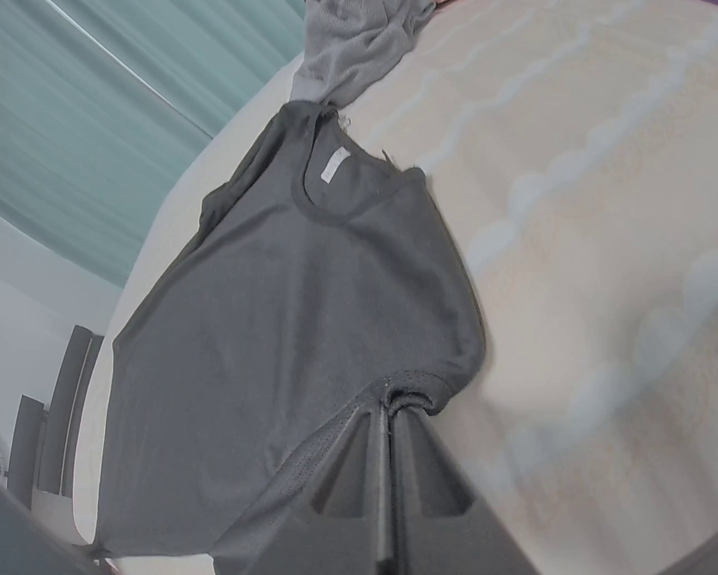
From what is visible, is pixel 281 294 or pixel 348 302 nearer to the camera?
pixel 348 302

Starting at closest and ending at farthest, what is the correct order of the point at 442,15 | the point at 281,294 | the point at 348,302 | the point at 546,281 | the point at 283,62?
1. the point at 546,281
2. the point at 348,302
3. the point at 281,294
4. the point at 442,15
5. the point at 283,62

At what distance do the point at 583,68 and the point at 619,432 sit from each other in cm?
19.2

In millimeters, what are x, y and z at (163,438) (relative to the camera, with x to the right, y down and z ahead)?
(-179, 140, 222)

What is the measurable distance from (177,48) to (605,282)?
1.755m

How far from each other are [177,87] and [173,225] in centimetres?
107.2

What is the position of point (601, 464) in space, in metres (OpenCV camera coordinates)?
(0.072, 0.057, 0.063)

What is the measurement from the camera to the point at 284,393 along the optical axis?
0.154 meters

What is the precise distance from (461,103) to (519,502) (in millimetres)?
220

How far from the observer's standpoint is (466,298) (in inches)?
4.43

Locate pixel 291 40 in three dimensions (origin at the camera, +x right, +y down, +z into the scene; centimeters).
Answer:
(-35.1, -116.8, 107.6)

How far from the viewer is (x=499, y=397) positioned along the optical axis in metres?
0.093

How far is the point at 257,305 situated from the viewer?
214mm

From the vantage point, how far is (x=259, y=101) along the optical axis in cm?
77.4

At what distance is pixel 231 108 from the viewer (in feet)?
4.201

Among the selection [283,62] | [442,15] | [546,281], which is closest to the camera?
[546,281]

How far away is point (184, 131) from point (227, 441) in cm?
173.2

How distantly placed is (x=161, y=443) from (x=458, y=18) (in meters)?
0.542

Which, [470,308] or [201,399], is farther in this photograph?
[201,399]

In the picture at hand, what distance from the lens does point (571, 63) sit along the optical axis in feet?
0.389

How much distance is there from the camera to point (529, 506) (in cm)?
7.1

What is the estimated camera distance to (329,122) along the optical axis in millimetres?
266
